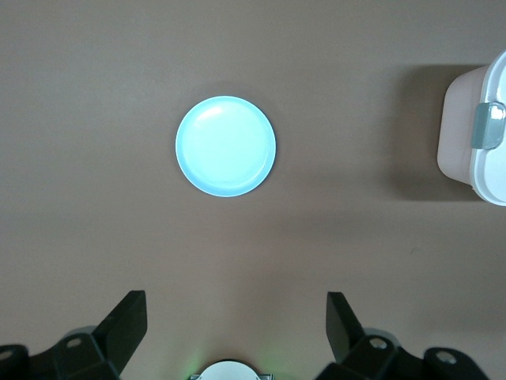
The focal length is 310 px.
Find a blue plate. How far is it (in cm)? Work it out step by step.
Pixel: (227, 146)
Endpoints: (175, 146), (276, 146)
Apparent size = 276 - 175 = 101 px
True size: about 18.7 cm
Depth = focal length * true size / apparent size = 310 * 18.7 / 101 = 57.4 cm
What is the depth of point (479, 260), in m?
0.64
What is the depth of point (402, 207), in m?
0.62
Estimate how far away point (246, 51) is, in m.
0.55
